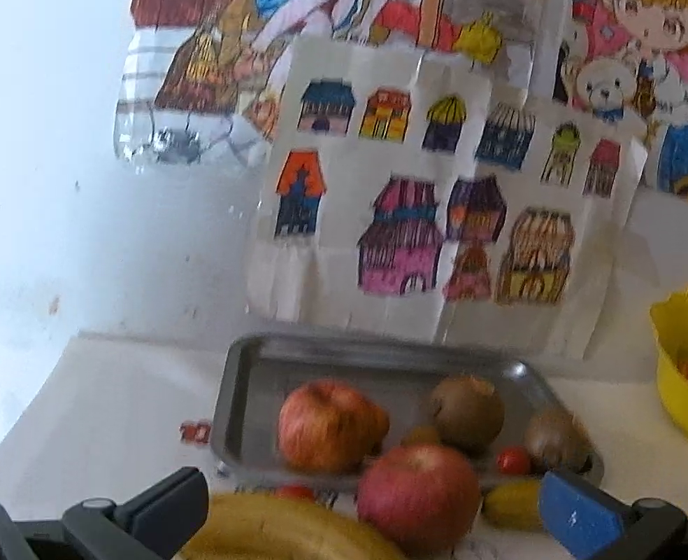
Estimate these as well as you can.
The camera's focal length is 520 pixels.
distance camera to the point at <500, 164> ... 47 cm
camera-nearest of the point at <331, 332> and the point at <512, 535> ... the point at <512, 535>
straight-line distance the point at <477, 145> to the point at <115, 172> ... 33 cm
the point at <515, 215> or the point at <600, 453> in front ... the point at <600, 453>
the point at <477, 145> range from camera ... 46 cm
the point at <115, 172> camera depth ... 44 cm
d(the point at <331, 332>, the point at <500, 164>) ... 23 cm
